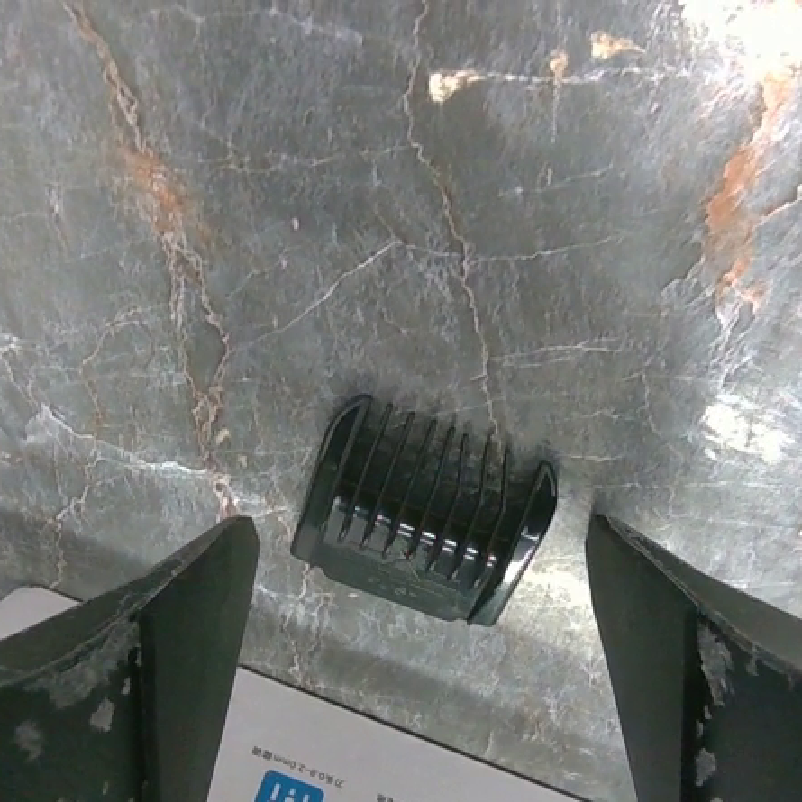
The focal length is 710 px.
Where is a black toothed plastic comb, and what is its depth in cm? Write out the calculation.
Location: (424, 519)
Edges: (313, 473), (534, 552)
Apparent size = sqrt((534 - 313)**2 + (552 - 473)**2) = 235 px
True size ~ 4.9 cm
Distance from the camera = focal length * true size / apparent size = 710 * 4.9 / 235 = 14.8 cm
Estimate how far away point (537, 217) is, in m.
0.119
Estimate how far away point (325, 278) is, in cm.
13.1
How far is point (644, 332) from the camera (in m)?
0.127
